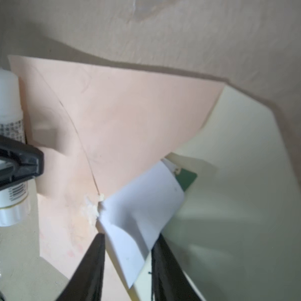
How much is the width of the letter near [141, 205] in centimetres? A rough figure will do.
4 cm
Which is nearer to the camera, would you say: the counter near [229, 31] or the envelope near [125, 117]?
The counter
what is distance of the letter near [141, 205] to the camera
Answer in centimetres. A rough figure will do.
9 cm
